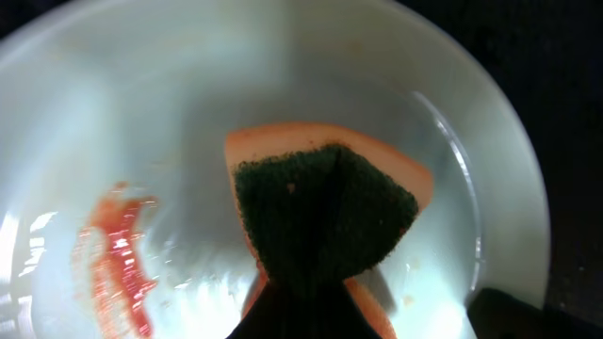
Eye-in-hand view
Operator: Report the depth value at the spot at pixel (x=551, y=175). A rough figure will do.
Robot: 12 centimeters
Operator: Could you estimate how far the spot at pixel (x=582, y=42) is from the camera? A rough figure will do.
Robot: 11 centimeters
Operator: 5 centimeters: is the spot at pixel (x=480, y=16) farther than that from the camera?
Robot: yes
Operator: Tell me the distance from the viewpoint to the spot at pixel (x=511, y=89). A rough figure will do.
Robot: 11 centimeters
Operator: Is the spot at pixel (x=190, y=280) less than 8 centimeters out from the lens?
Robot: no
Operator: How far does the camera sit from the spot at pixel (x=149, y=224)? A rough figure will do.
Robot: 10 centimeters
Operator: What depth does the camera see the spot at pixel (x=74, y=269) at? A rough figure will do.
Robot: 10 centimeters
